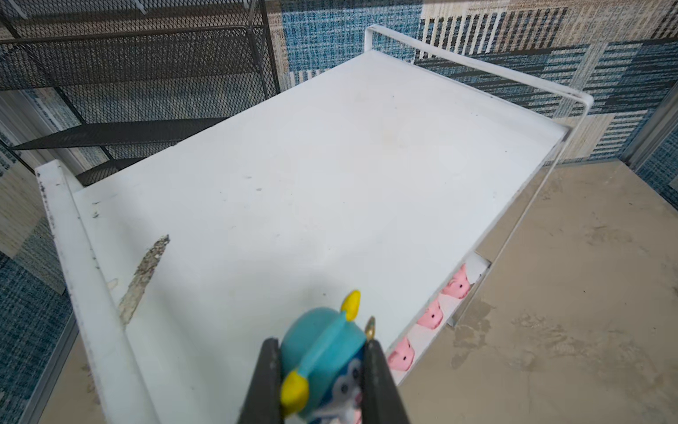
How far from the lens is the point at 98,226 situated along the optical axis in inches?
6.80

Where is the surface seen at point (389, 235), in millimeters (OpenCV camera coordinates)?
(27, 11, 161)

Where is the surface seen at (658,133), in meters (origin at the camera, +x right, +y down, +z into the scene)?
(0.700, -0.163, 0.640)

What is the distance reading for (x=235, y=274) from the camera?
15.0cm

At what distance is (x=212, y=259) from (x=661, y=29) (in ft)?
2.598

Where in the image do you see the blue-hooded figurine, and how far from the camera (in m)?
[327,373], 0.079 m

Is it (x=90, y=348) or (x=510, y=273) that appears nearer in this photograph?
(x=90, y=348)

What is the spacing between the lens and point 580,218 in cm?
58.6

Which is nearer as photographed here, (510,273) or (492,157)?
(492,157)

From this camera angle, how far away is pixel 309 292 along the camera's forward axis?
0.143 m

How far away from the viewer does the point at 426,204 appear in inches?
6.84

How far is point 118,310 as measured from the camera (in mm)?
141

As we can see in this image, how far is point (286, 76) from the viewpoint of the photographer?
1.592 feet

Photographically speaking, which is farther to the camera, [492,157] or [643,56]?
[643,56]

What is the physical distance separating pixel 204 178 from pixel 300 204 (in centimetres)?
6.9

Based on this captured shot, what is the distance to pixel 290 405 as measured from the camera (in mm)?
76

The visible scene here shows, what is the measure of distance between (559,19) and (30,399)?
100.6 cm

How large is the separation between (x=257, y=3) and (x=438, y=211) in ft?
1.148
